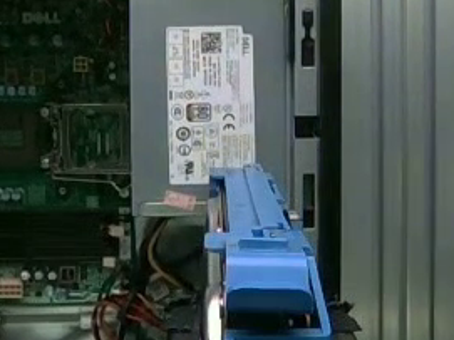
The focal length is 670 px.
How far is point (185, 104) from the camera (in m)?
0.33
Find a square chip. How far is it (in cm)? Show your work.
Location: (5, 128)
Endpoints: (10, 108), (10, 170)
Apparent size = 170 − 108 = 62 px
Physical size ≈ 4.3 cm
Depth = focal length × physical size ÷ apparent size = 670 × 4.3 ÷ 62 = 46.5 cm
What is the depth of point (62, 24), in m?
0.46
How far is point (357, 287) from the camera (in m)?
0.49
